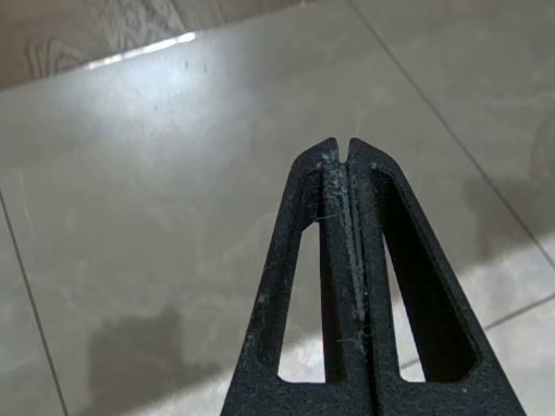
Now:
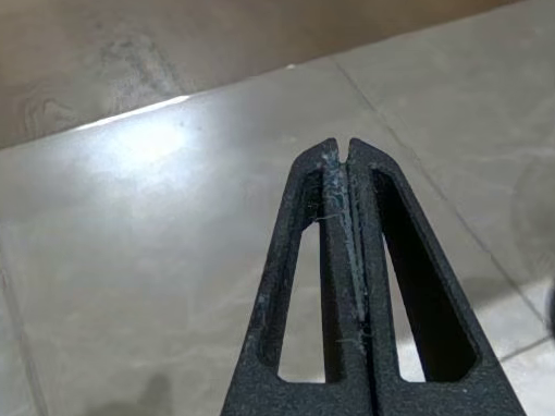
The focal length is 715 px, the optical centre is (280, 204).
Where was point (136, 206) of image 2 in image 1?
[144, 150]
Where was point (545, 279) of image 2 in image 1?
out of view
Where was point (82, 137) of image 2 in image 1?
[87, 77]
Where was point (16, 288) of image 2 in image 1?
[22, 234]
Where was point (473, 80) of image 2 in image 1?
[495, 18]
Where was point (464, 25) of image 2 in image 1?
out of view
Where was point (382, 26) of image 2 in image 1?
out of view
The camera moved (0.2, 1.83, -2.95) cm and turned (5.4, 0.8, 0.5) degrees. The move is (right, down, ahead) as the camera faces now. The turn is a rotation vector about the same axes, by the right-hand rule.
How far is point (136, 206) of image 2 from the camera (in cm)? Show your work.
In image 1: (144, 150)
Lens distortion: small
With the camera's turn undone = (144, 150) rotated by (-5.4, -0.8, -0.5) degrees = (134, 219)
Disparity in y = 219 − 206 = 13 px
Pixels from centre = 219 − 204 = 15 px
Depth = (focal length × move down − pixels from centre × move ahead) / disparity = (715 × 1.83 − 15 × (-2.95)) / 13 = (1308.45 − (-44.25)) / 13 = 1352.7 / 13 = 104.1 cm
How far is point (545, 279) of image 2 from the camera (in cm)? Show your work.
In image 1: out of view, so can't triangulate
Depth by eye ≈ 97.4 cm
